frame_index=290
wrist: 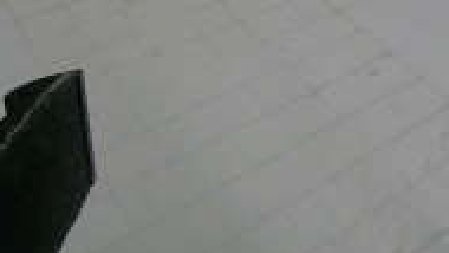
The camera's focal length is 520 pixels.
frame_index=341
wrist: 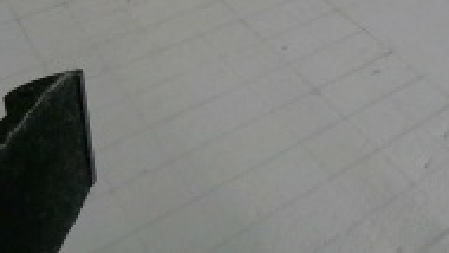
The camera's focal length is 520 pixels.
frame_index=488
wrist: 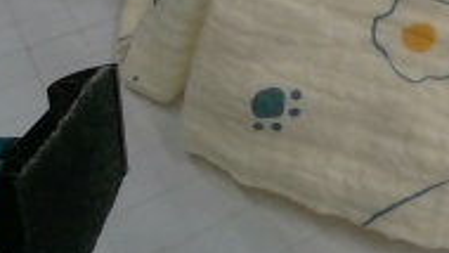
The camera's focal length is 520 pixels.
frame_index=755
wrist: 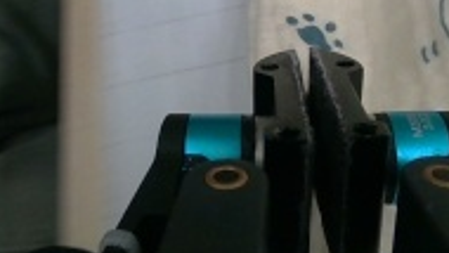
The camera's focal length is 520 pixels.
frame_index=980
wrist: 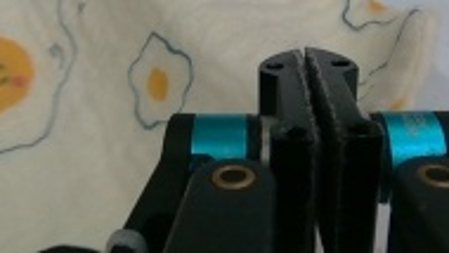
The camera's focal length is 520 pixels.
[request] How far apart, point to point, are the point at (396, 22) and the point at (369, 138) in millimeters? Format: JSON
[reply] {"answer_mm": 104}
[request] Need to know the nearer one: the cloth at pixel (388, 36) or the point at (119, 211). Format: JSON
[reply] {"answer": "point at (119, 211)"}
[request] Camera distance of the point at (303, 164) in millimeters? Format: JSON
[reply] {"answer_mm": 80}
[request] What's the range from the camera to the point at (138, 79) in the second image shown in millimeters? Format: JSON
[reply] {"answer_mm": 229}
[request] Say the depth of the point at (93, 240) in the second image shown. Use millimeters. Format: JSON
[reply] {"answer_mm": 179}
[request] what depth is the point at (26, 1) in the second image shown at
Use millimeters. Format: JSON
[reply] {"answer_mm": 267}
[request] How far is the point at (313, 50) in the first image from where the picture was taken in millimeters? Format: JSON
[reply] {"answer_mm": 244}
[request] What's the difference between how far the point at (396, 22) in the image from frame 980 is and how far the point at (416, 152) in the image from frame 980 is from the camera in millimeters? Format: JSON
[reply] {"answer_mm": 88}
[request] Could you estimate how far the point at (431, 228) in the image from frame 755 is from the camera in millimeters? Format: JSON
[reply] {"answer_mm": 61}
